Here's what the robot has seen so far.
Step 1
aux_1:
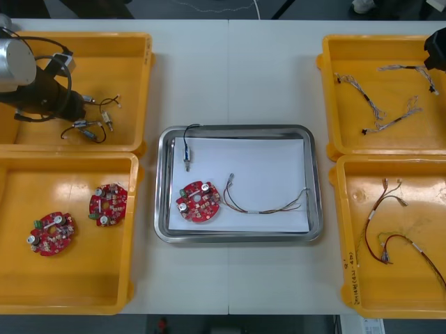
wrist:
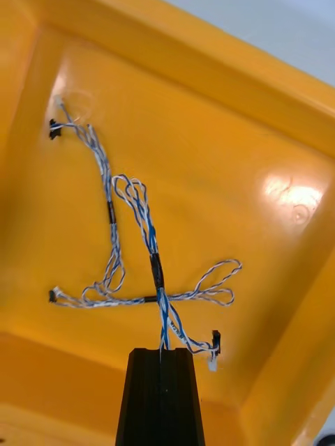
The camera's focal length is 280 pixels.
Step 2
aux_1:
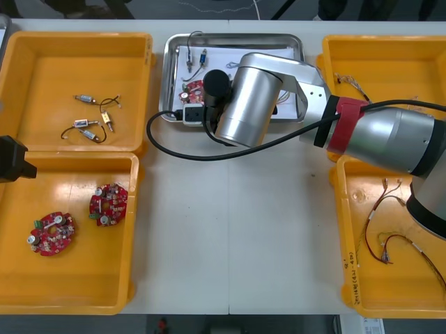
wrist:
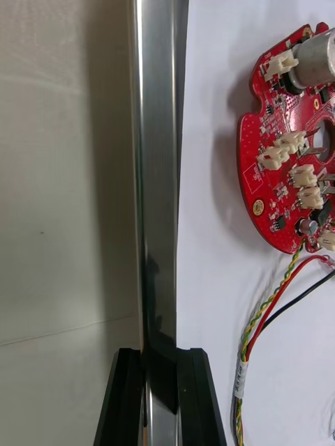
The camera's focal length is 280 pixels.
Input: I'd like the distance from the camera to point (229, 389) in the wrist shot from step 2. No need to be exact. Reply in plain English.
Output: Close to 16cm.
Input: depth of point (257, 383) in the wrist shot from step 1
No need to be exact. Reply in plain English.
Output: It's 28cm away.
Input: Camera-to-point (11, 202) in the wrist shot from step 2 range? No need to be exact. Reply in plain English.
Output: It's 9cm away.
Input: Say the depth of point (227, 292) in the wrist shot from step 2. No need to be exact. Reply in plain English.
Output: Its depth is about 14cm.
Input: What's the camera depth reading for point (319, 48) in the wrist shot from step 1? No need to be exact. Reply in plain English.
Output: Looks like 22cm.
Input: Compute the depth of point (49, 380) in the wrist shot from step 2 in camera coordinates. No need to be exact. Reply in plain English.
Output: Its depth is about 12cm.
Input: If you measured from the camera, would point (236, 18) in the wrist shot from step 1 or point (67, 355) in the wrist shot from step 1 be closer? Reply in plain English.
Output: Point (236, 18) in the wrist shot from step 1 sits closer.
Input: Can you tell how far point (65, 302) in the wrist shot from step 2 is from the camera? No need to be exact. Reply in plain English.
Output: 11cm or so.
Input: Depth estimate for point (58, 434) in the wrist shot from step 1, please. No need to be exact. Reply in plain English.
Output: Depth: 21cm.
